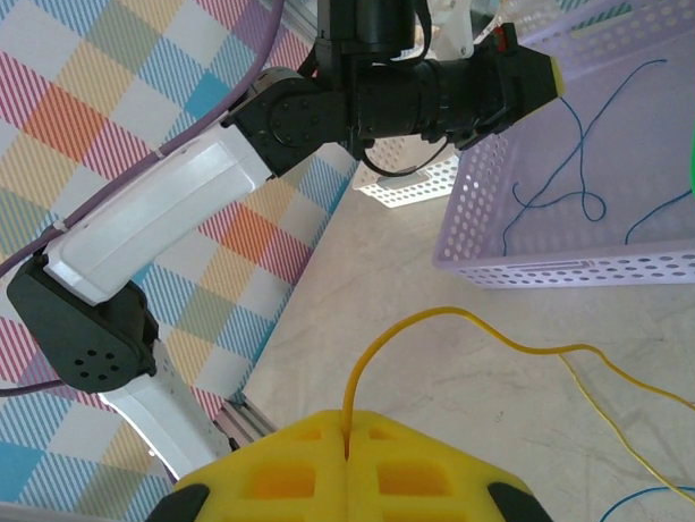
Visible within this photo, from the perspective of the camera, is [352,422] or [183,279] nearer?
[352,422]

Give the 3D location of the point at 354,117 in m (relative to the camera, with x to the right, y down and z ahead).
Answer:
(0.005, -0.106, 0.332)

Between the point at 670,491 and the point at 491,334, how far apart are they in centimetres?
20.6

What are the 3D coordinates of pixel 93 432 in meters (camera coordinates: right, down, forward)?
(-0.434, 0.294, 0.742)

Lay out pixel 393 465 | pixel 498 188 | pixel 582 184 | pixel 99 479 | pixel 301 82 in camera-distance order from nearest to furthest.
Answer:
pixel 393 465 < pixel 301 82 < pixel 582 184 < pixel 498 188 < pixel 99 479

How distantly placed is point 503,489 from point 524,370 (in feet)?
1.39

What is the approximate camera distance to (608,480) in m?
0.35

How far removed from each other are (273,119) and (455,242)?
284mm

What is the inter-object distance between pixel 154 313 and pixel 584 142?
0.71 meters

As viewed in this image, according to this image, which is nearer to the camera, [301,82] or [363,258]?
[301,82]

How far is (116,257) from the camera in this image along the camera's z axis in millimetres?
333

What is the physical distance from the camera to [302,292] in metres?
0.85

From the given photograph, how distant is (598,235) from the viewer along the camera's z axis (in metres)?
0.46

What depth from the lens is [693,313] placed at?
36.4cm

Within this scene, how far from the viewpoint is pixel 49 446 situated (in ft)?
2.32

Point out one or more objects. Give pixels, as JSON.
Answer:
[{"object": "yellow cable", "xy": [435, 312]}]

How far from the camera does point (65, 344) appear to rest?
33.5cm

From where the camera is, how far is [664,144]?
45.0 cm
